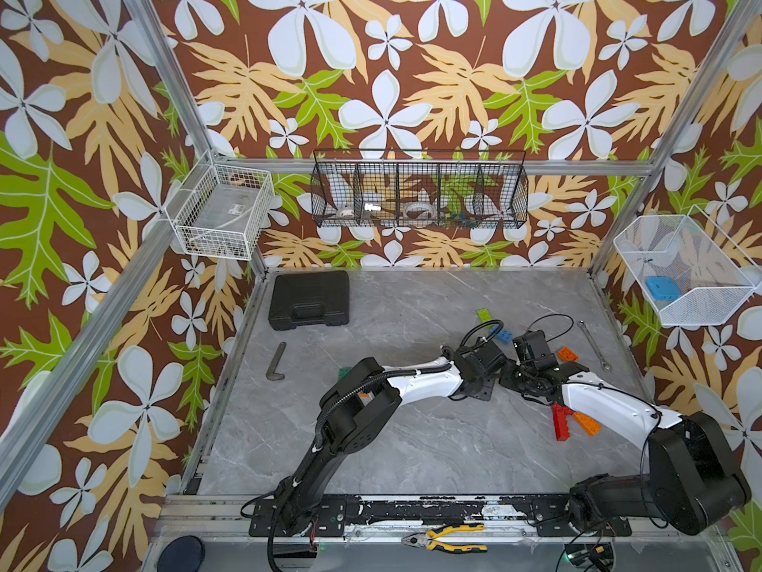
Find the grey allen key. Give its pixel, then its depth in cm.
(271, 374), 96.9 cm
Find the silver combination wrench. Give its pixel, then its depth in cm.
(581, 321), 108.6 cm
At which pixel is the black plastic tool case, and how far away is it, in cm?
(293, 302), 105.9 cm
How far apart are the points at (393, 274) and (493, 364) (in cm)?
59.8
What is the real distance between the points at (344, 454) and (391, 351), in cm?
51.2
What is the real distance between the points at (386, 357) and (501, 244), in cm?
55.6
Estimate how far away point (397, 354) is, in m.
1.030
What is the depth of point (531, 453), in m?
0.850
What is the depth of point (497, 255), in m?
1.218
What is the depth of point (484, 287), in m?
1.194
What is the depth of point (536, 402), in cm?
73.8
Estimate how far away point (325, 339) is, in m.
1.054
